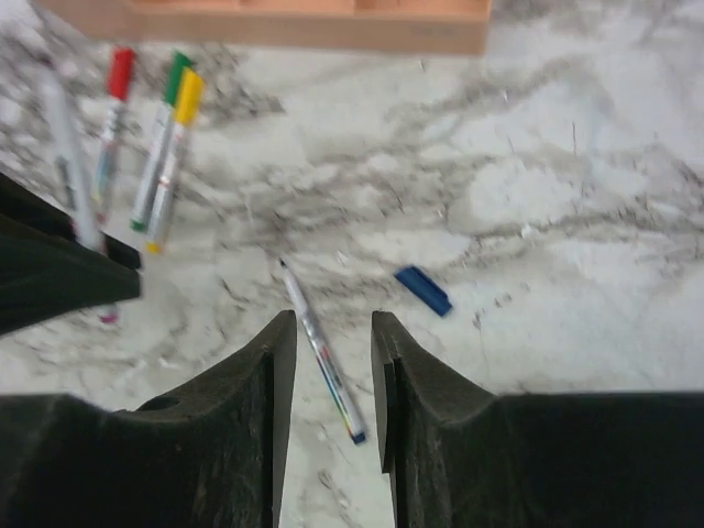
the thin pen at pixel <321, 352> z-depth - 11.4 inches
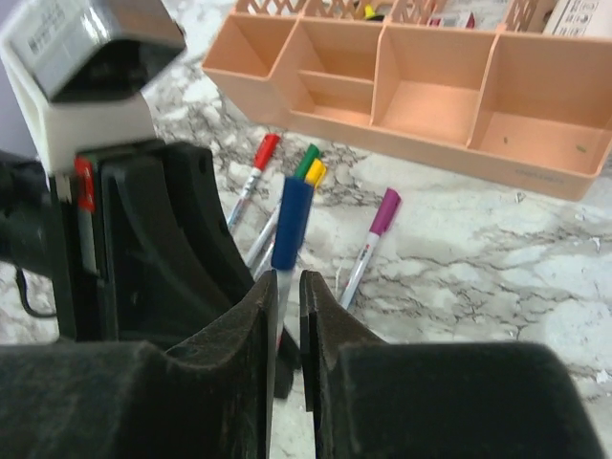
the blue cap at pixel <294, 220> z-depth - 5.8 inches
